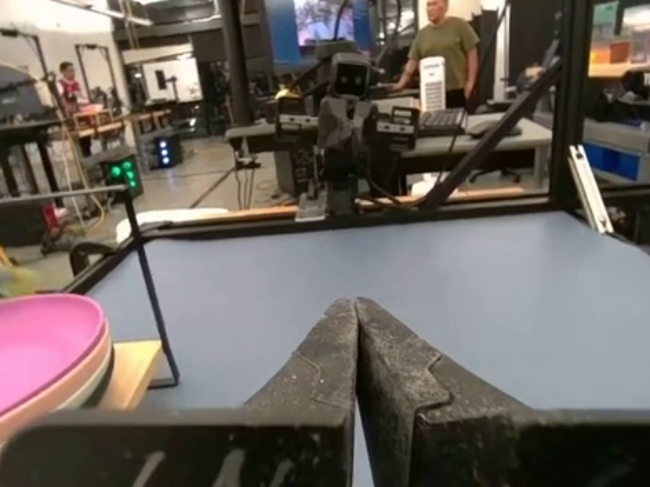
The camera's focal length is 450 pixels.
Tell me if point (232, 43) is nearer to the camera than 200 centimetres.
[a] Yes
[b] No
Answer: a
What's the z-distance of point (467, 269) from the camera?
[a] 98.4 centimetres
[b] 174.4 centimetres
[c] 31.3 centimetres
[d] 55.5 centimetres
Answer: d
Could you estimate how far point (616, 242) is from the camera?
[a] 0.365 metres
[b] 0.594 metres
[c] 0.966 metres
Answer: b
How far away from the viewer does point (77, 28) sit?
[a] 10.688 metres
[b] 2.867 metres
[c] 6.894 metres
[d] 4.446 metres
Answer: d
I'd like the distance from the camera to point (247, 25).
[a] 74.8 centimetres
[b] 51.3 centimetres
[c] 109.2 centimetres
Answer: c
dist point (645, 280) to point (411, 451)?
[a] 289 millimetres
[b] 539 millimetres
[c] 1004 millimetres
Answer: b
